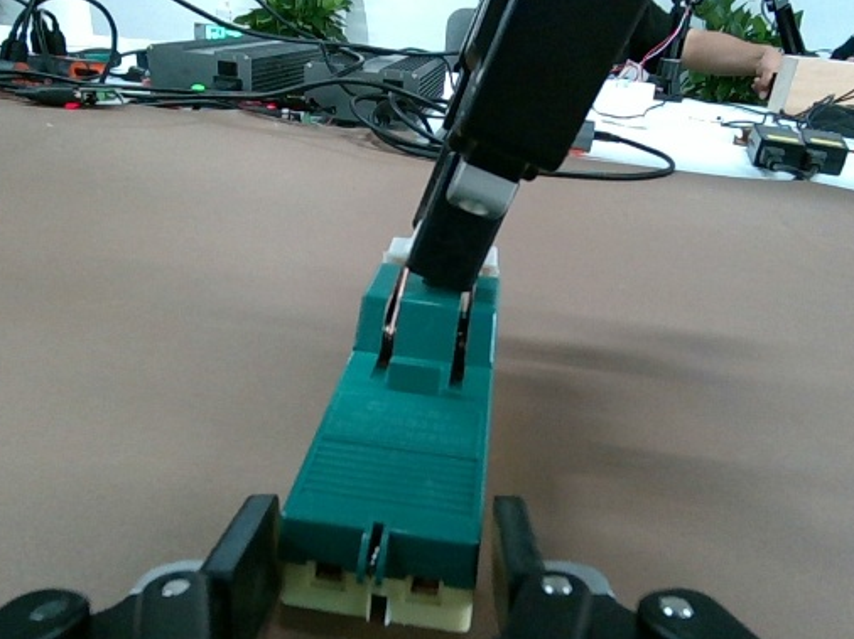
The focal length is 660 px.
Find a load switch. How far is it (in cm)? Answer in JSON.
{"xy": [400, 457], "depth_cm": 15.7}
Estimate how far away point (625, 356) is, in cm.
27.7
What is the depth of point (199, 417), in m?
0.216
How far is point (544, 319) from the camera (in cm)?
30.2
